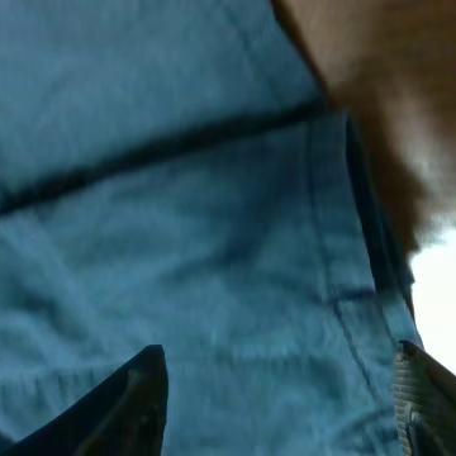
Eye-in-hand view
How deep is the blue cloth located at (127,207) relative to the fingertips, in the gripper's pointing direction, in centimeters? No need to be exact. About 6 cm
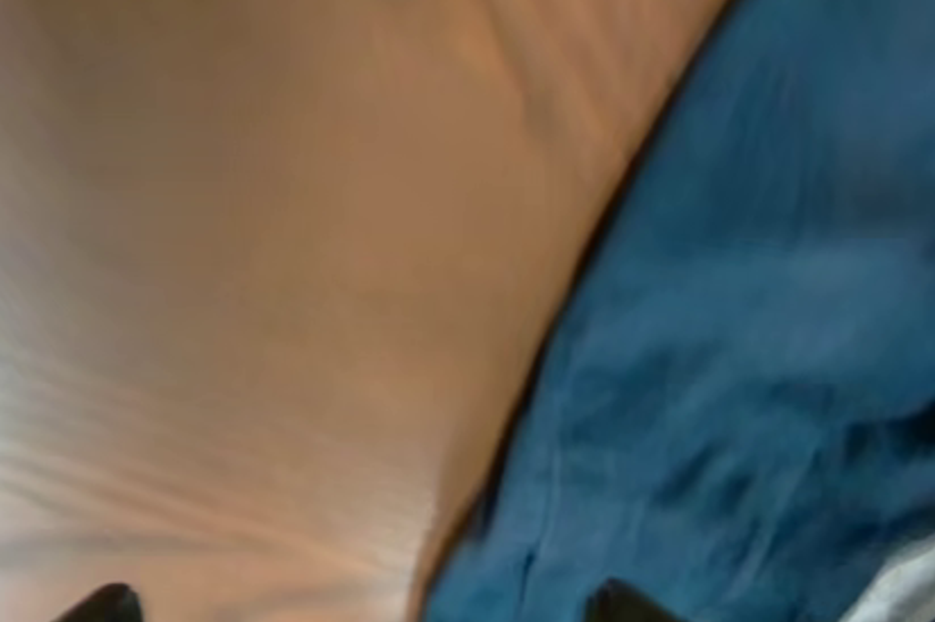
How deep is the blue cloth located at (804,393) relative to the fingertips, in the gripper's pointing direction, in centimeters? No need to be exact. About 28 cm
